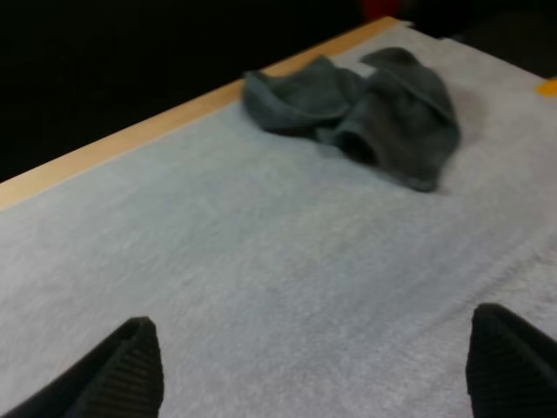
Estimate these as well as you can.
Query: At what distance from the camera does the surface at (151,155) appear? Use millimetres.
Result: 674
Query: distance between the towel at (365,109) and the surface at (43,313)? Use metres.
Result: 0.403
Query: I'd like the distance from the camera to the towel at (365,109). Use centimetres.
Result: 61.2
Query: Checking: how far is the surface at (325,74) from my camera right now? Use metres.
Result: 0.663
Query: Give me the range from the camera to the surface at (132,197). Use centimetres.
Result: 62.0
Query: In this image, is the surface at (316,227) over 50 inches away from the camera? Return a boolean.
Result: False
